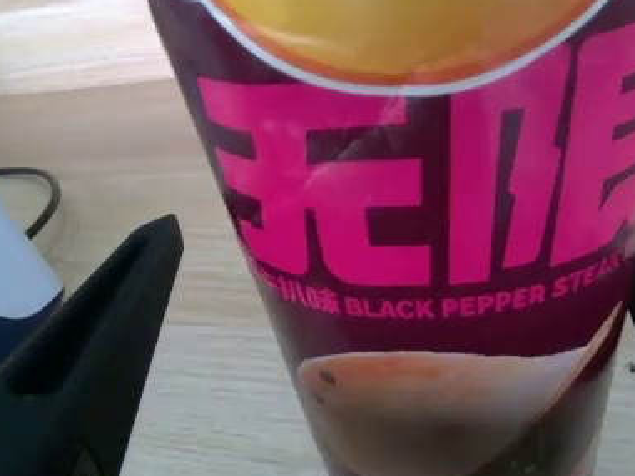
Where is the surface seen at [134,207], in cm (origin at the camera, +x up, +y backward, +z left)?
(1.7, -32.6, 10.4)

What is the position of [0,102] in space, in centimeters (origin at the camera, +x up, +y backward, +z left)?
(12.9, -55.0, 30.1)

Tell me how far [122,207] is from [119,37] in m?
0.226

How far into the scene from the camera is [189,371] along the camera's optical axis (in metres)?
0.214

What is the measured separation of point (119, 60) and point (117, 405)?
469mm

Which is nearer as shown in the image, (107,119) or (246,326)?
(246,326)

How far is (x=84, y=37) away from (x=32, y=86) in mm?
89

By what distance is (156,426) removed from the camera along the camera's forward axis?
19.7 centimetres

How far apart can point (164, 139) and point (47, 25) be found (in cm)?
20.0

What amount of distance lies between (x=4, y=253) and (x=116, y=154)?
169 mm

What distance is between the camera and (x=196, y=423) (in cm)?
19.4

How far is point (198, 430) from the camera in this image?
0.628 ft

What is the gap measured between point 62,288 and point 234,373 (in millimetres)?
109

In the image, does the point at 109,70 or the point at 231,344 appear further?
the point at 109,70

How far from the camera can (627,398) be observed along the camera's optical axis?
0.162 m

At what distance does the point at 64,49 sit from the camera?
0.508 metres

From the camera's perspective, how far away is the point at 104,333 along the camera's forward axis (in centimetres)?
8.8

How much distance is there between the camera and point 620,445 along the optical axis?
0.151 m

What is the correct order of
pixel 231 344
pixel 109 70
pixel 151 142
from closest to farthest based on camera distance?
pixel 231 344, pixel 151 142, pixel 109 70

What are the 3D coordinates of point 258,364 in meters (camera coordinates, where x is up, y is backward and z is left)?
(-0.048, -0.209, 0.022)

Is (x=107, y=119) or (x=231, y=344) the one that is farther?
(x=107, y=119)

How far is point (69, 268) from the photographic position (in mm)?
289

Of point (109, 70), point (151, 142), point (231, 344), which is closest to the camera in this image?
point (231, 344)
